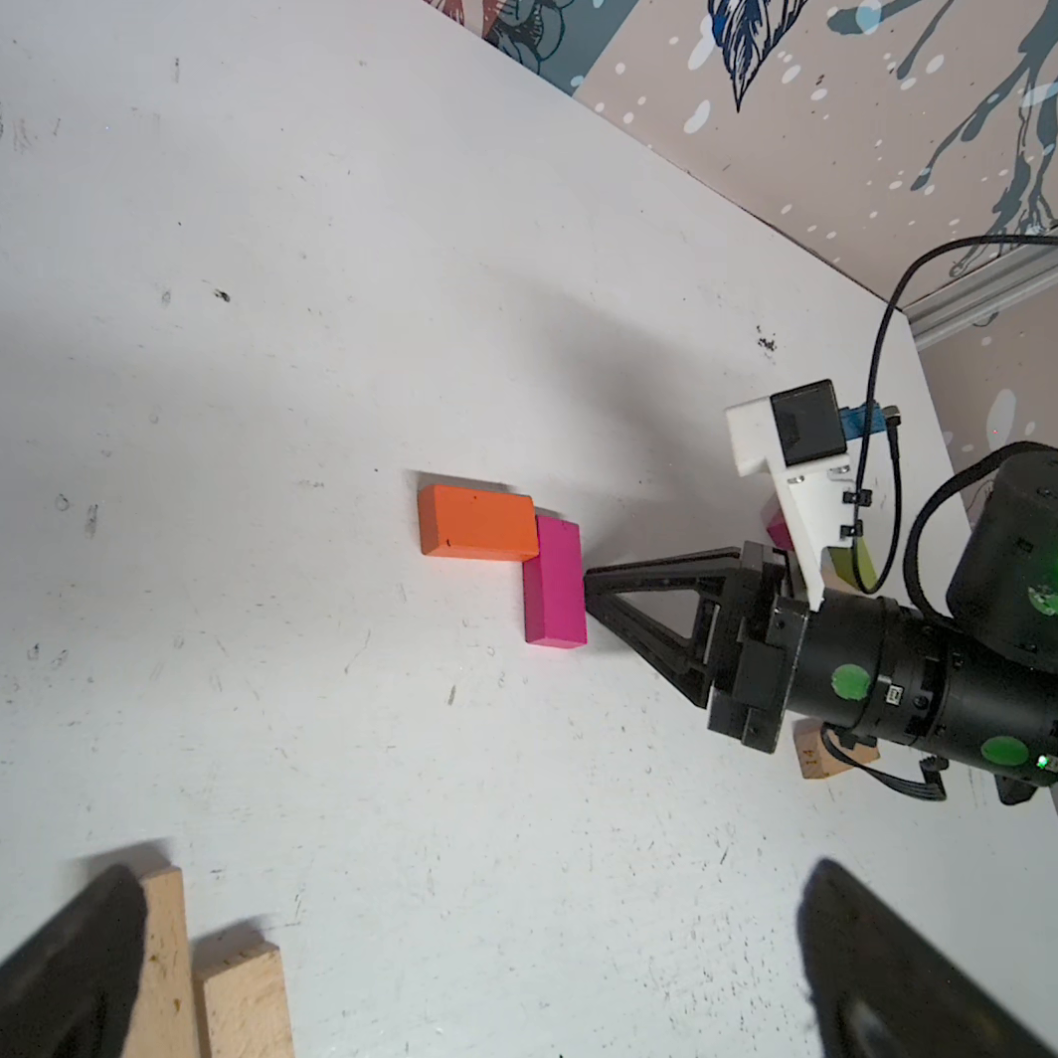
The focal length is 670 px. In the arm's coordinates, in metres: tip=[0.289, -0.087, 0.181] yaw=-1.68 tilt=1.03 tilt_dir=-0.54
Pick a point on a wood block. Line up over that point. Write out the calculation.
Wood block: at (244, 990)
Spot straight below the gripper: (176, 862)
Error right in the image ≈ 0.023 m
Error up in the image ≈ -0.034 m
Image right, in the arm's axes = (cos(yaw), sin(yaw)) = (cos(-1.68), sin(-1.68)) = (-0.109, -0.994)
Image up, in the arm's axes = (-sin(yaw), cos(yaw)) = (0.994, -0.109)
Move = error right · image right + error up · image up = 0.023 · (-0.109, -0.994) + (-0.034) · (0.994, -0.109) = (-0.036, -0.019) m
New position = tip + move = (0.289, -0.087) + (-0.036, -0.019) = (0.253, -0.106) m
Length of the move = √((-0.036)² + (-0.019)²) = 0.041 m
Lined up already (within 0.02 m)? 0.041 ≥ 0.02, so no
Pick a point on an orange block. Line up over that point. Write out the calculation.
Orange block: at (468, 522)
Spot straight below the gripper: (176, 862)
Error right in the image ≈ 0.103 m
Error up in the image ≈ 0.132 m
Image right, in the arm's axes = (cos(yaw), sin(yaw)) = (cos(-1.68), sin(-1.68)) = (-0.109, -0.994)
Image up, in the arm's axes = (-sin(yaw), cos(yaw)) = (0.994, -0.109)
Move = error right · image right + error up · image up = 0.103 · (-0.109, -0.994) + 0.132 · (0.994, -0.109) = (0.120, -0.117) m
New position = tip + move = (0.289, -0.087) + (0.120, -0.117) = (0.409, -0.204) m
Length of the move = √(0.120² + (-0.117)²) = 0.168 m
Lined up already (within 0.02 m)? 0.168 ≥ 0.02, so no
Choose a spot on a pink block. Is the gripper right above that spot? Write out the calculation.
Pink block: at (555, 572)
Spot straight below the gripper: (176, 862)
Error right in the image ≈ 0.155 m
Error up in the image ≈ 0.119 m
Image right, in the arm's axes = (cos(yaw), sin(yaw)) = (cos(-1.68), sin(-1.68)) = (-0.109, -0.994)
Image up, in the arm's axes = (-sin(yaw), cos(yaw)) = (0.994, -0.109)
Move = error right · image right + error up · image up = 0.155 · (-0.109, -0.994) + 0.119 · (0.994, -0.109) = (0.101, -0.167) m
New position = tip + move = (0.289, -0.087) + (0.101, -0.167) = (0.390, -0.254) m
Length of the move = √(0.101² + (-0.167)²) = 0.195 m
Lined up (within 0.02 m)? 0.195 ≥ 0.02, so no
